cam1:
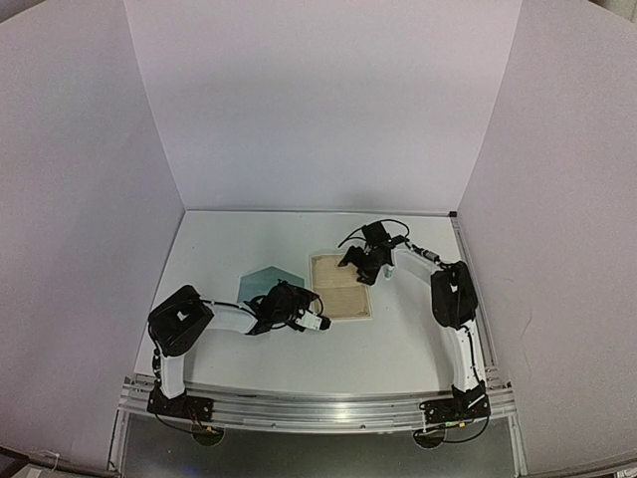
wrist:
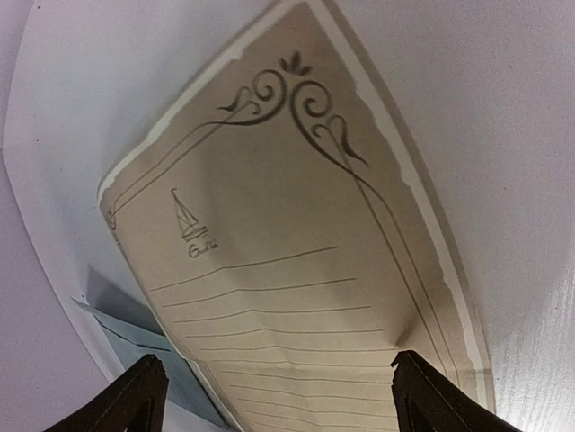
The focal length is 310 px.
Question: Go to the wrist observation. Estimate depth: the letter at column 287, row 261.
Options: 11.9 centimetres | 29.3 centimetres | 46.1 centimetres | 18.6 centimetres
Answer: 11.9 centimetres

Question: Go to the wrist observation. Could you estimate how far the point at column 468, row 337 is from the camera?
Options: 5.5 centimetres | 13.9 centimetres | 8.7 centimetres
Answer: 8.7 centimetres

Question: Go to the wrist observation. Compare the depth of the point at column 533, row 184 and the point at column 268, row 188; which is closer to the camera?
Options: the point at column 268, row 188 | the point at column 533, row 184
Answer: the point at column 533, row 184

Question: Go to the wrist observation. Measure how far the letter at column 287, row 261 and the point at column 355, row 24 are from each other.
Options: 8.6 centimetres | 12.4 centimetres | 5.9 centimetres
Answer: 8.6 centimetres

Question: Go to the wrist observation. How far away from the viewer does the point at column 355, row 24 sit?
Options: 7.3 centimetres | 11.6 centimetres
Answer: 7.3 centimetres

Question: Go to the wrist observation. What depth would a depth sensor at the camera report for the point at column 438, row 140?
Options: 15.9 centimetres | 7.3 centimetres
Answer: 7.3 centimetres

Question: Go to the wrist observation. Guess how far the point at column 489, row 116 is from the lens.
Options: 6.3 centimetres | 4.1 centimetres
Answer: 6.3 centimetres

